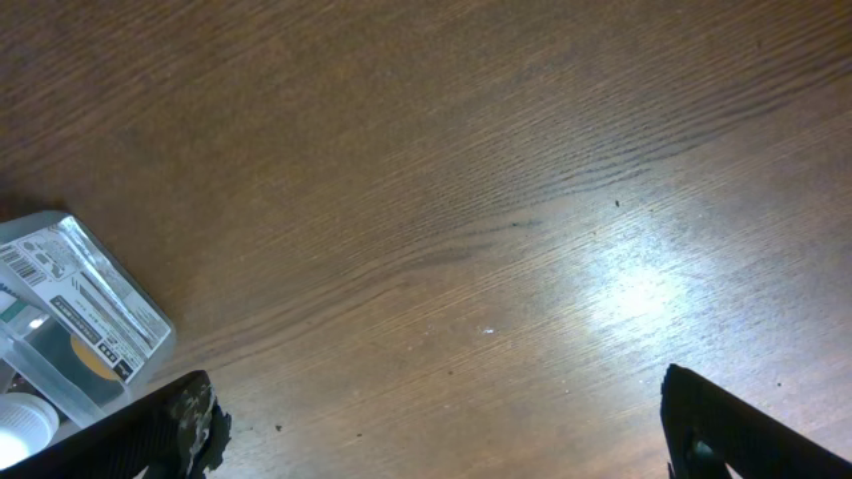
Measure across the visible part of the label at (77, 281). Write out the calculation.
Physical span ≈ 9.0 cm
Edge pixels: (32, 234), (151, 356)
Span in the image = √((151 - 32)² + (356 - 234)²) = 170 px
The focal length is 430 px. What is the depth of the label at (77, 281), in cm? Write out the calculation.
Depth = focal length · physical span / span in the image = 430 · 9.0 / 170 = 22.8 cm
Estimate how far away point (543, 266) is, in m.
0.297
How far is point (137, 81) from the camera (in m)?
0.241
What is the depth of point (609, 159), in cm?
27.3
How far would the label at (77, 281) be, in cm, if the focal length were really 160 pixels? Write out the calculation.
Depth = focal length · physical span / span in the image = 160 · 9.0 / 170 = 8.5 cm
